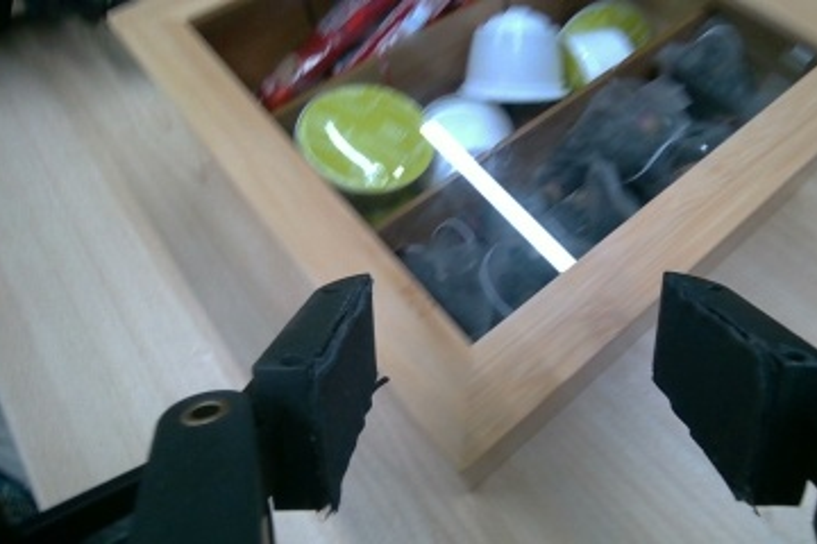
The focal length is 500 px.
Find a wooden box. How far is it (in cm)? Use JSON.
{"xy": [482, 388], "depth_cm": 14.0}
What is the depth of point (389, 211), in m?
0.186
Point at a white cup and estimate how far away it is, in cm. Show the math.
Pixel: (516, 71)
Edges: (468, 54), (559, 54)
Apparent size = 559 - 468 = 91 px
True size ≈ 4.0 cm
Distance from the camera = focal length * true size / apparent size = 500 * 4.0 / 91 = 22.0 cm
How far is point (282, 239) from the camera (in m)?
0.166
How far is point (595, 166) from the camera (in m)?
0.195
